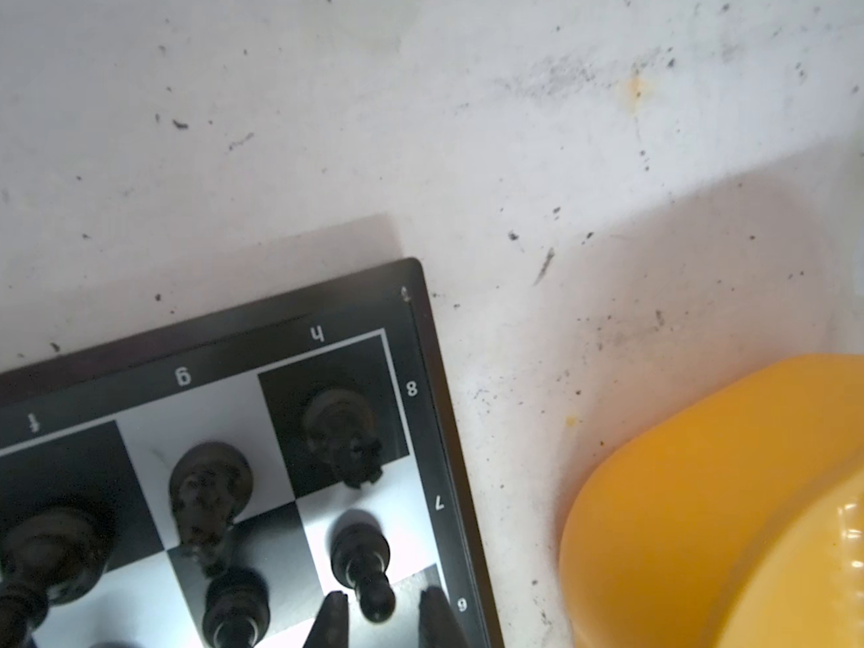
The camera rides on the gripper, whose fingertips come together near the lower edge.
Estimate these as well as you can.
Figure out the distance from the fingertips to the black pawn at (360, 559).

2.0 cm

